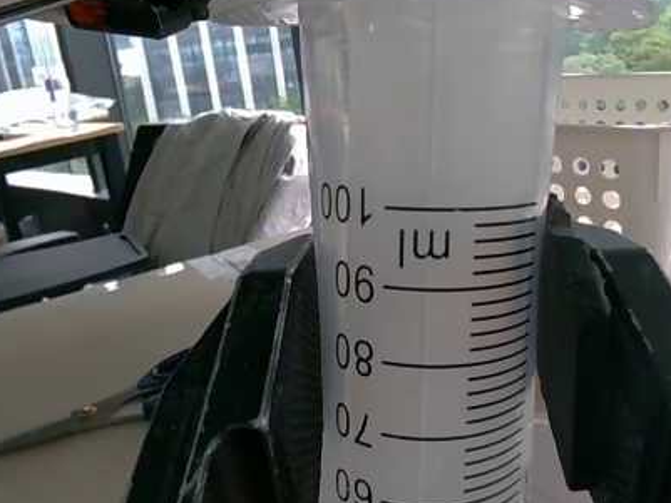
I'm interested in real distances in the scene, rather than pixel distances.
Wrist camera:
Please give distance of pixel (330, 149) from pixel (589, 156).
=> ~9.5 inches.
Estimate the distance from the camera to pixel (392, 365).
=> ~3.4 inches.
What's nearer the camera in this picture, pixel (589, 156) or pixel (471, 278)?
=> Pixel (471, 278).
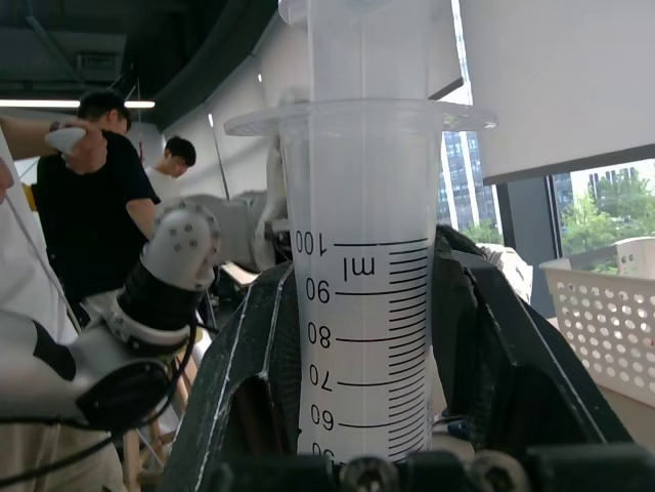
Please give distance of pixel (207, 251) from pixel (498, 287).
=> ~9.6 inches.
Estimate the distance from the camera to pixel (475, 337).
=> ~2.8 inches.
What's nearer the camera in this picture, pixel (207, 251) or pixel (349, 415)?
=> Pixel (349, 415).
